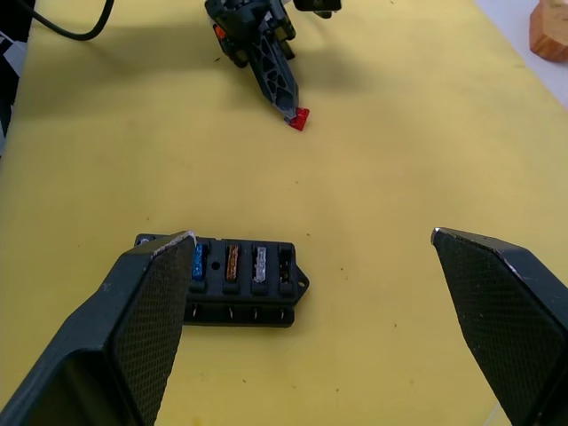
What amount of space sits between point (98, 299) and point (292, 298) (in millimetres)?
133

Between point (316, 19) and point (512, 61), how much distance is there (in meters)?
0.230

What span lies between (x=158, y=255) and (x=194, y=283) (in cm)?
10.8

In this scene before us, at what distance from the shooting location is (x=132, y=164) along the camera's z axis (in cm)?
23.7

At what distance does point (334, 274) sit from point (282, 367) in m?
0.062

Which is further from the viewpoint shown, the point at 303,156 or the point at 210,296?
the point at 303,156

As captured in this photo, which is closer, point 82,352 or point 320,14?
point 82,352

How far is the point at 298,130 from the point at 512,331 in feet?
0.740

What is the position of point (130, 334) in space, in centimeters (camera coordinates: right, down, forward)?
(-2.8, 2.2, 6.2)

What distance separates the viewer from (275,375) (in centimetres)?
18.5

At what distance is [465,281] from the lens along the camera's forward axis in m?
0.089

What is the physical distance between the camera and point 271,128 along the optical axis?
272mm

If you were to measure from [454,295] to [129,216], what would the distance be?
0.192 metres

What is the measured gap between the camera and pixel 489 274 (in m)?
0.077

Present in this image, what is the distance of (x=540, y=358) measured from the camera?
0.206 ft

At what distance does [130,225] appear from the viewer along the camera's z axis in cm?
21.7

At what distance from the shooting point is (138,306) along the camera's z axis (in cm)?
6.5

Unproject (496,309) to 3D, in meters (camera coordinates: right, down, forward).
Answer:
(0.045, 0.021, 0.075)

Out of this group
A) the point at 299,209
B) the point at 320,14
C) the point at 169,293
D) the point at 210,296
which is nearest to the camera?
the point at 169,293

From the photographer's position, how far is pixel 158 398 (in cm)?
7.4

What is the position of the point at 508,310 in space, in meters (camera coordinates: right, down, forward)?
(0.045, 0.020, 0.071)

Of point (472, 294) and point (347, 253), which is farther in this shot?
point (347, 253)

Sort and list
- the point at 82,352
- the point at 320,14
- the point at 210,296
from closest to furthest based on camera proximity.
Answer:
the point at 82,352 → the point at 210,296 → the point at 320,14
